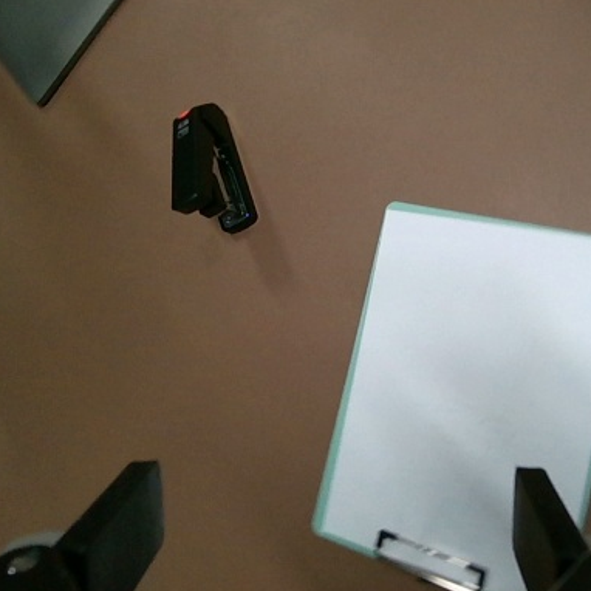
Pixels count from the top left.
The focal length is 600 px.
- Quick one: fingertip distance to the clipboard at (x=494, y=322)? [meters] Tell me briefly.
- From the fingertips, the distance to the clipboard at (x=494, y=322) comes to 0.358 m.
